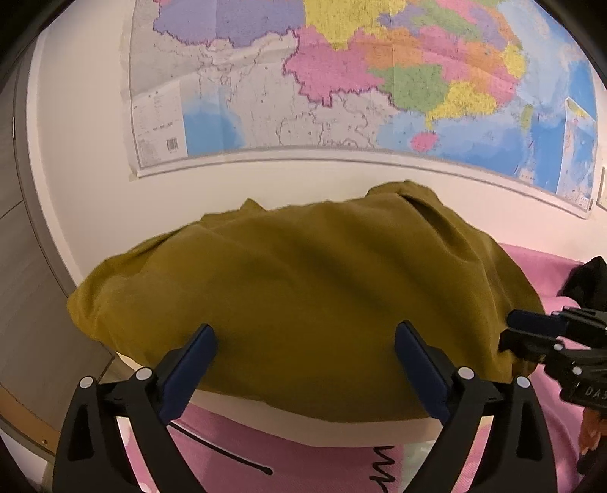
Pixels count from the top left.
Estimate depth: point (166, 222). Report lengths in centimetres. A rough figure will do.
About 41 centimetres from the camera.
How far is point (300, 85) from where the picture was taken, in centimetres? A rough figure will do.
Its depth is about 24 centimetres.
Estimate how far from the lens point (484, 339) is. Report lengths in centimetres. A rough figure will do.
9 centimetres, roughly.
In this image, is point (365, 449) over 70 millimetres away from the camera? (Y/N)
Y.
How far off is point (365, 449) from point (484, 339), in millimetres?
Around 123 millimetres, point to point.
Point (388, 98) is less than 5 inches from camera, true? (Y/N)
N.
